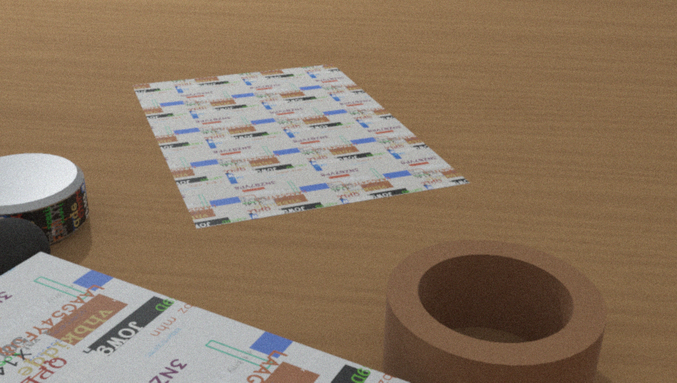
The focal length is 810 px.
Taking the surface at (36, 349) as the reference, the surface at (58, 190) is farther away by 5.2 inches.
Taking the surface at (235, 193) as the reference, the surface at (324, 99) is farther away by 6.9 inches.
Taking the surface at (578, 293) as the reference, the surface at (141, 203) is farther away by 6.9 inches.
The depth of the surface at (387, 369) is 16.0 inches.
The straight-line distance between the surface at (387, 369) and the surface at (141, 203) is 9.9 inches.
